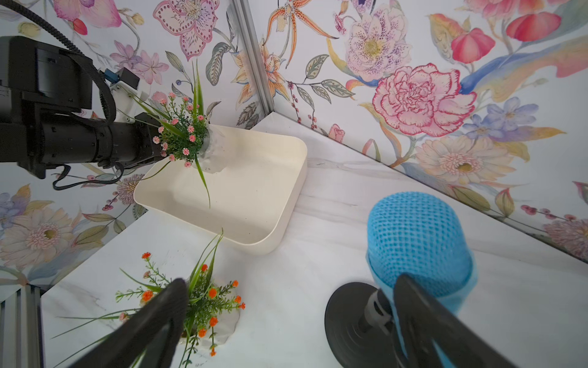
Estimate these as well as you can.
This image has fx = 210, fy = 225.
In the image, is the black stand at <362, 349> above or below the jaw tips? In the image, the black stand at <362, 349> is below the jaw tips.
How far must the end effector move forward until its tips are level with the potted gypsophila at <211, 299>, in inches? 3.7 in.
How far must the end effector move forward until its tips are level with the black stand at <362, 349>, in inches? 3.7 in.
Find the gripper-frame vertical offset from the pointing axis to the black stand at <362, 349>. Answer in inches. In the gripper's own frame, the vertical correction needed to align with the black stand at <362, 349> is 9.5 in down.
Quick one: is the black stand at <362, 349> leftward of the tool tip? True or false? False
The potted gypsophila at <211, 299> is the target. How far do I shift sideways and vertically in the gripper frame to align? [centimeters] It's 9.1 cm left and 14.3 cm down in the gripper's frame.
